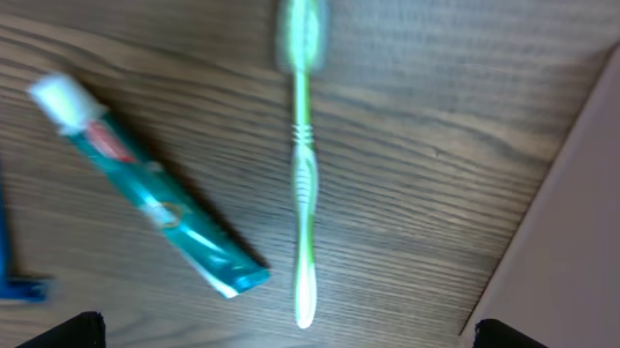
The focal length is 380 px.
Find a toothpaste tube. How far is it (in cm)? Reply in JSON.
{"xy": [233, 272], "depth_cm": 21.2}
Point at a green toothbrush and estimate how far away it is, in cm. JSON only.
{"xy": [309, 7], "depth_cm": 14.6}
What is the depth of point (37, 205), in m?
0.20
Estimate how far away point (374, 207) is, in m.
0.20
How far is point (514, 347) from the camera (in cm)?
7.9
